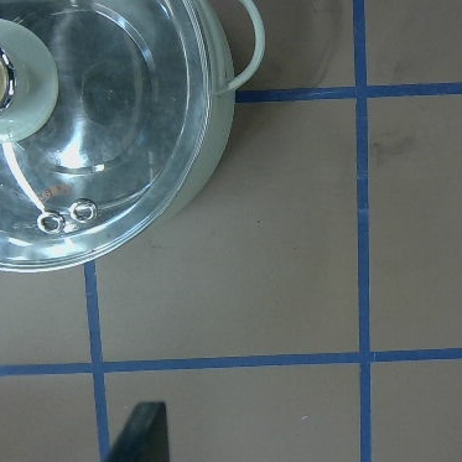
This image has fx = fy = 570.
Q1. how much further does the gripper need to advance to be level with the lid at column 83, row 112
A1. ~22.5 cm

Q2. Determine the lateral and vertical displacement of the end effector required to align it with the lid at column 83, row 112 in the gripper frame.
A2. Left 15.1 cm / up 9.5 cm

